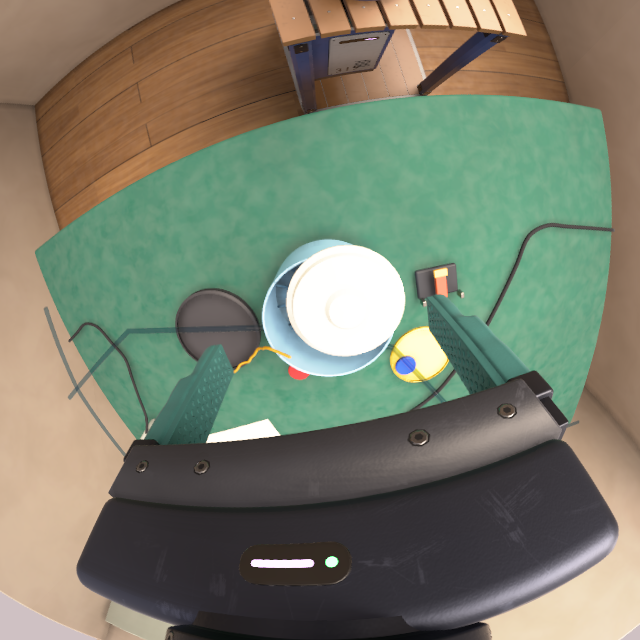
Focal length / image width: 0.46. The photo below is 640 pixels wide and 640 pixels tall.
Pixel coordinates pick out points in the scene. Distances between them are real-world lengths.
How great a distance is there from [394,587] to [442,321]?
107 mm

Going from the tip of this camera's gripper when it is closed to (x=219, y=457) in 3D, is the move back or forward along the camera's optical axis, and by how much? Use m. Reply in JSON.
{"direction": "back", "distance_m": 0.090}

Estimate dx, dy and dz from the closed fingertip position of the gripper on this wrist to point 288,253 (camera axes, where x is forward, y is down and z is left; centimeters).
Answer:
(51.0, -16.3, 7.5)

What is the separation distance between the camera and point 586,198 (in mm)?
556

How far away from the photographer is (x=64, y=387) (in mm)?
1194

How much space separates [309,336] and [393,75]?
3.756 feet

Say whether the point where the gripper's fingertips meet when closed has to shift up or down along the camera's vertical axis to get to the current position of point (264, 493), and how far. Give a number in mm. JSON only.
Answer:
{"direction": "down", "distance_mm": 26}

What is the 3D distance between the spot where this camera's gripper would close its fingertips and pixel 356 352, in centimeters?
41.7

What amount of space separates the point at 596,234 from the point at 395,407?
0.875 meters

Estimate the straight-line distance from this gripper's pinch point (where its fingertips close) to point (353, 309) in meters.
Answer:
0.357

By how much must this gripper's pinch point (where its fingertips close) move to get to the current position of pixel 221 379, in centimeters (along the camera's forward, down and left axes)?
(-0.9, 2.2, 5.3)

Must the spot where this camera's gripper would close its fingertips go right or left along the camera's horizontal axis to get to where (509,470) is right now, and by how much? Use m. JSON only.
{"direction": "right", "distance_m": 0.032}

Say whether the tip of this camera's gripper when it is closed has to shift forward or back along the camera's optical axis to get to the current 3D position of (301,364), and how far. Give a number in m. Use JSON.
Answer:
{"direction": "forward", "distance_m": 0.473}

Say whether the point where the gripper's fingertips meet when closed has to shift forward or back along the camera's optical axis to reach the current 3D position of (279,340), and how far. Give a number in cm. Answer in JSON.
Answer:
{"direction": "forward", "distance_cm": 47.7}

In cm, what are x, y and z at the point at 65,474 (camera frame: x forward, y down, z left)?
(100.1, 83.9, 138.2)

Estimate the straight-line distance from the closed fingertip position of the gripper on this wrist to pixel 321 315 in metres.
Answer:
0.371

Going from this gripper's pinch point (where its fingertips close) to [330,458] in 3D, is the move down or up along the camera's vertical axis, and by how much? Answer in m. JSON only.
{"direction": "down", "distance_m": 0.020}

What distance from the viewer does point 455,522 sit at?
0.035 m

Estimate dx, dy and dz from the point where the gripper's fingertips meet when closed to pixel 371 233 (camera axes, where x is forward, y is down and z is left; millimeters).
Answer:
(488, -206, -115)

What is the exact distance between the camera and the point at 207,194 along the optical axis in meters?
0.599
